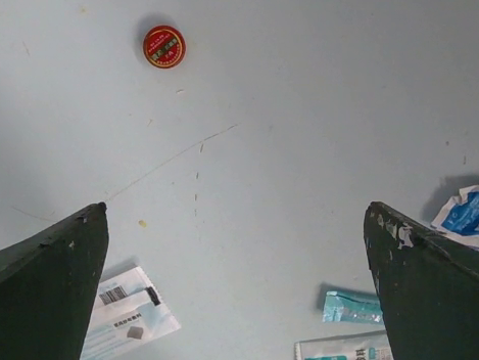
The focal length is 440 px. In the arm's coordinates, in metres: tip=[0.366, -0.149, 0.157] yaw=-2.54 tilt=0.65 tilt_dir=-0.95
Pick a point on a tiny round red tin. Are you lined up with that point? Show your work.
Tiny round red tin: at (164, 40)
Going straight down, the gripper lands at: (240, 140)
Error right in the picture ~ -0.046 m
Error up in the picture ~ 0.064 m
Picture right, in the arm's axes = (cos(yaw), sin(yaw)) = (cos(-2.54), sin(-2.54)) = (-0.824, -0.566)
Picture up, in the arm's axes = (-sin(yaw), cos(yaw)) = (0.566, -0.824)
Move = error right * picture right + error up * picture up = -0.046 * (-0.824, -0.566) + 0.064 * (0.566, -0.824) = (0.074, -0.027) m
Target = tip + move = (0.366, -0.149) + (0.074, -0.027) = (0.440, -0.176) m
Length of the move = sqrt(0.074**2 + (-0.027)**2) = 0.079 m
Lined up (within 0.02 m)? 0.079 >= 0.02, so no
